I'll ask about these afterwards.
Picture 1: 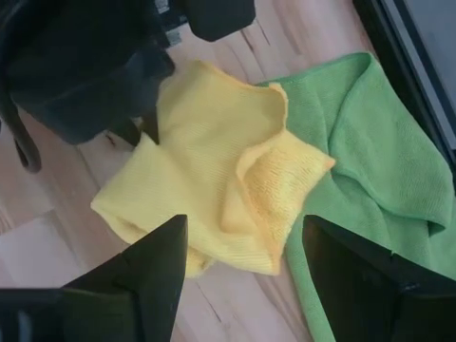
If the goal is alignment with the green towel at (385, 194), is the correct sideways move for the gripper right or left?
right

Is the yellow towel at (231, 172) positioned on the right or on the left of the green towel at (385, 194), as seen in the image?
left

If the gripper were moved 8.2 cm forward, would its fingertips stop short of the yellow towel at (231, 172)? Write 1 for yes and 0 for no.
1

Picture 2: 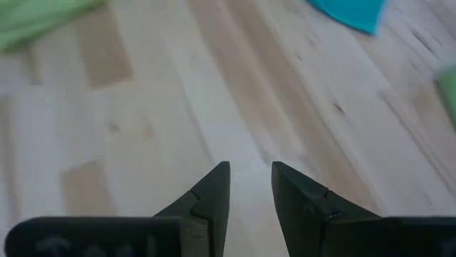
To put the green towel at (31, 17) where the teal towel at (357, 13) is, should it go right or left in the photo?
right

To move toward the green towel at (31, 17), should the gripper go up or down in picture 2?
up

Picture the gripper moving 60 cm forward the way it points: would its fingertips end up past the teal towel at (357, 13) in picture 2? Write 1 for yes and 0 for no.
1

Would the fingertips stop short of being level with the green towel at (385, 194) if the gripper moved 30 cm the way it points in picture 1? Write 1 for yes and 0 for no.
0

